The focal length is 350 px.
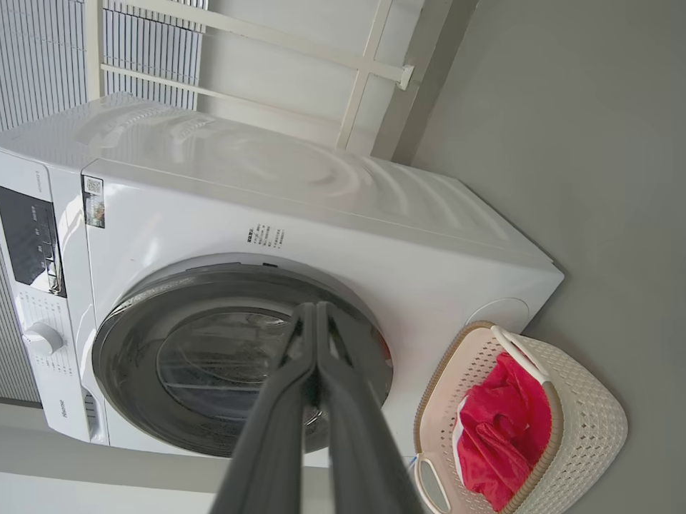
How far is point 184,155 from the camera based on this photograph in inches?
19.71

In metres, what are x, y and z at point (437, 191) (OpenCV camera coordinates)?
(0.182, -0.127, 0.714)

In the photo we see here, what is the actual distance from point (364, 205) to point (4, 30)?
141.3 cm

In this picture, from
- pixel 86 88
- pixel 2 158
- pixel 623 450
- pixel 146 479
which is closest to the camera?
pixel 2 158

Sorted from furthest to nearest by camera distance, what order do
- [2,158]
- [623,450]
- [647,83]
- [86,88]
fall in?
[86,88] → [647,83] → [623,450] → [2,158]

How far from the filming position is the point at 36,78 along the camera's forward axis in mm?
1082

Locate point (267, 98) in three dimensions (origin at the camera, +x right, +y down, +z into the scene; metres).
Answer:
(-0.269, -0.561, 1.213)

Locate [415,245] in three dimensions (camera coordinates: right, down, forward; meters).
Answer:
(0.094, -0.014, 0.484)

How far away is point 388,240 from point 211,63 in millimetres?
1038

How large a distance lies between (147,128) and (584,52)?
2.446ft

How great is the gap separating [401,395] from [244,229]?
0.429 m

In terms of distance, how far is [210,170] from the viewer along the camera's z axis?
0.478m

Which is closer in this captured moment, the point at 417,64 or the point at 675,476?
the point at 675,476

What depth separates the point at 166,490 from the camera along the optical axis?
156.6cm

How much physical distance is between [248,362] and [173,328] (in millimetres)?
168

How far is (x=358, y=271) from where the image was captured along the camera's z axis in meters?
0.493

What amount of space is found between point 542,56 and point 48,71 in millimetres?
1476

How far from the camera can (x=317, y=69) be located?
3.898ft

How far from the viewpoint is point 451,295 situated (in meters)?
0.539

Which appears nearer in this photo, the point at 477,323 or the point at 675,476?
the point at 675,476

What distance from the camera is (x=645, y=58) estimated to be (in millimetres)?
511

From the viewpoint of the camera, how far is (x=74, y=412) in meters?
0.594

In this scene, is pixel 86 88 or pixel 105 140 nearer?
pixel 105 140
